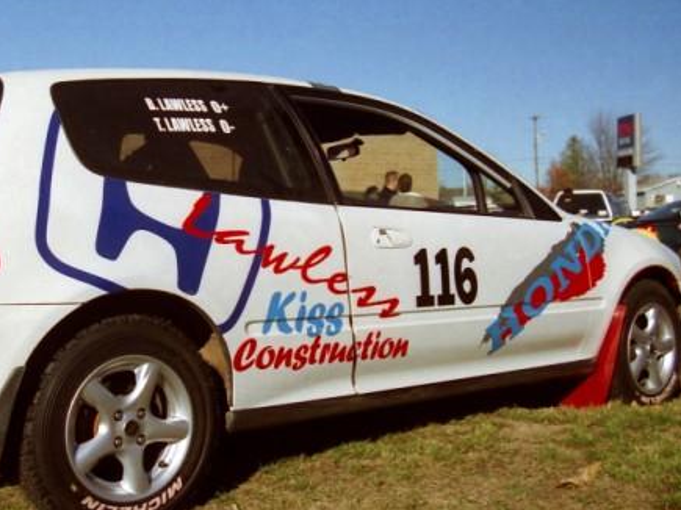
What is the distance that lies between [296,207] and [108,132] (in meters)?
0.85

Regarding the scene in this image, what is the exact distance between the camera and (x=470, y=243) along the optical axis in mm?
4004

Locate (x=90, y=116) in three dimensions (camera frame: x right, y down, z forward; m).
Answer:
(-0.96, -0.53, 2.91)

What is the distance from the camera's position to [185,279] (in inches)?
115

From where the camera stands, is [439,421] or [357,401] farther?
[439,421]

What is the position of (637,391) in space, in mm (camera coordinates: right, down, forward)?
(1688, 791, 4850)

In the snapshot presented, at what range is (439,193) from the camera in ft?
13.6

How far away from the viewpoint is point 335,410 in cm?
345

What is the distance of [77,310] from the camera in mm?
2678

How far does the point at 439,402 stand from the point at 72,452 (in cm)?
279

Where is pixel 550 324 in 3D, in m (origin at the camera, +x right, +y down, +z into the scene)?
(1.09, 0.37, 4.40)

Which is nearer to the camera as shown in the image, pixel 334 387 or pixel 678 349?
pixel 334 387

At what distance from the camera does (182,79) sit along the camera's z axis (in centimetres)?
332

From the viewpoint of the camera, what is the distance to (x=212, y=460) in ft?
10.1

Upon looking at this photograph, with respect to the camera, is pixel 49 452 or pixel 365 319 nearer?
pixel 49 452

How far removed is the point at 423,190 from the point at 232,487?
1722mm

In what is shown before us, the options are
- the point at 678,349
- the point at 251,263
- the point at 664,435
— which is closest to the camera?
the point at 251,263

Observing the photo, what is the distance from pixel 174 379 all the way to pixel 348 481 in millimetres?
941

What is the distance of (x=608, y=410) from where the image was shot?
15.0ft

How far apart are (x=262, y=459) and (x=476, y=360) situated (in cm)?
118

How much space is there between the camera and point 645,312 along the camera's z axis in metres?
4.97

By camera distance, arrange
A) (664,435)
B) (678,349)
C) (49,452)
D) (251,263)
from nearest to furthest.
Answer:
(49,452) → (251,263) → (664,435) → (678,349)

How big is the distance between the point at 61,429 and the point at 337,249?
1383 millimetres
